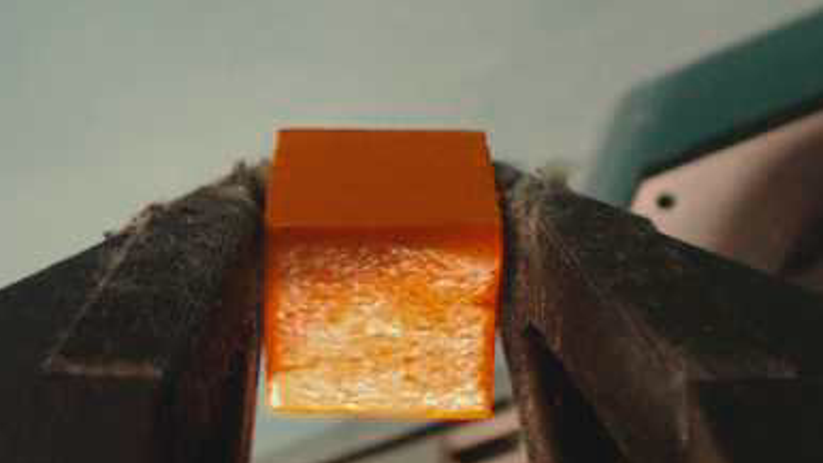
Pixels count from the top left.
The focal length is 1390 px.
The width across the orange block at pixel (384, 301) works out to 2.2 cm.
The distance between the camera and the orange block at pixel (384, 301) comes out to 13.2 cm.
